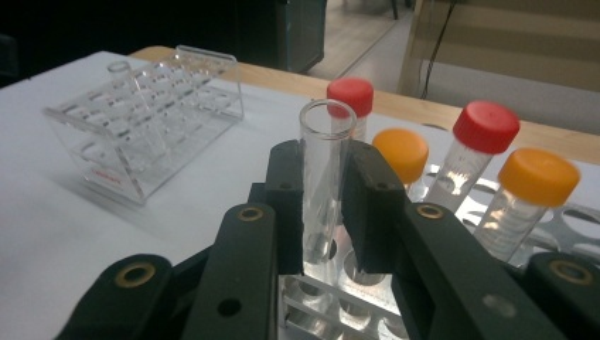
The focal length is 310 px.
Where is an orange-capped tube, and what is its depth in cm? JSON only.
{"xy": [538, 176], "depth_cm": 10.0}
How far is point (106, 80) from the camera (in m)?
0.45
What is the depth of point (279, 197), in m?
0.08
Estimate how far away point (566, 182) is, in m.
0.10
